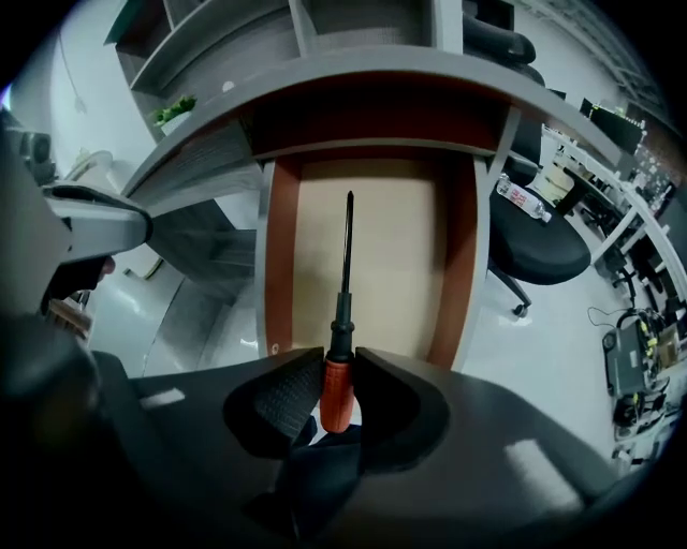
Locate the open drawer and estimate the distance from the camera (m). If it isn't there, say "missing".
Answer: (403, 257), 0.168 m
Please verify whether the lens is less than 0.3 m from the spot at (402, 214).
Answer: Yes.
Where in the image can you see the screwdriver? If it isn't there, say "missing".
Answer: (341, 322)
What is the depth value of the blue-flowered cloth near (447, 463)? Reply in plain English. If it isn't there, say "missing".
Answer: missing
